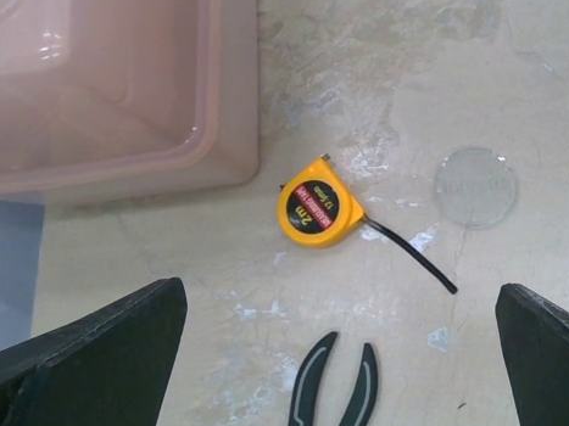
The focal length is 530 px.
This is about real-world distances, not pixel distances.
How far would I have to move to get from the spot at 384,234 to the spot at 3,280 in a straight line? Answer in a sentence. It's about 13 inches.
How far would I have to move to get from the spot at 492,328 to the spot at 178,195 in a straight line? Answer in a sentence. It's about 11 inches.
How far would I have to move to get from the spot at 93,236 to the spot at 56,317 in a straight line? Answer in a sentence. It's about 3 inches.
